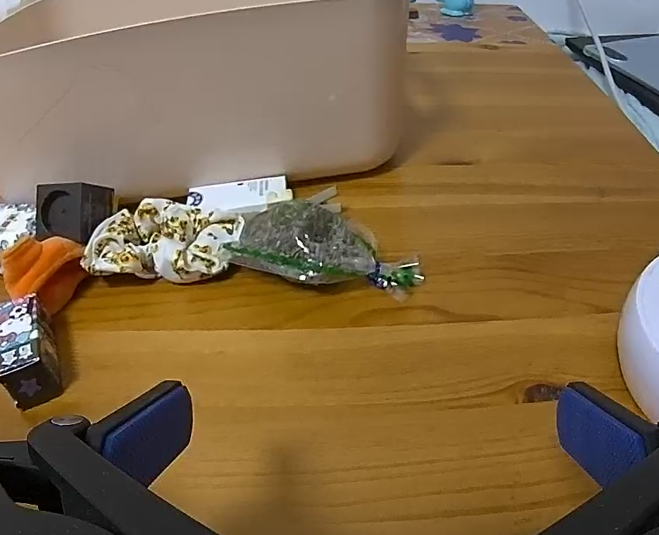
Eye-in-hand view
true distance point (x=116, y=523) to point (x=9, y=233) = 0.29 m
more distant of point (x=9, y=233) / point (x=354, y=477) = point (x=9, y=233)
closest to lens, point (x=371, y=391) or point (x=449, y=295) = point (x=371, y=391)
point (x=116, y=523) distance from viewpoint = 0.06 m
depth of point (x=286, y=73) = 0.29 m
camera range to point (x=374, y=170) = 0.36 m
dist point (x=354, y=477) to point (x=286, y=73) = 0.21 m
